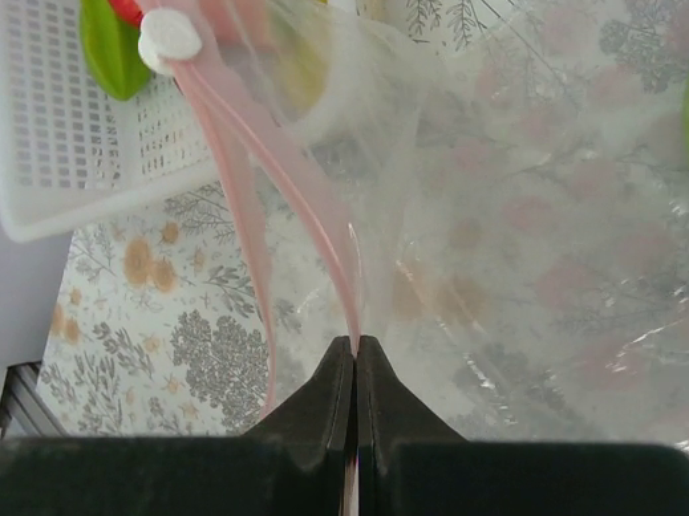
Q1. Depth comparison between the surface at x=82, y=250 and the surface at x=317, y=385: which is farther? Reply in plain English.
A1. The surface at x=82, y=250 is deeper.

Q2. The surface at x=664, y=439 is how far from the camera? I need it in cm. Reply in plain English.
A2. 24.2 cm from the camera.

Q3. What depth does the camera see the surface at x=659, y=5 at? I need it in cm. Reply in plain English.
A3. It's 24.9 cm away.

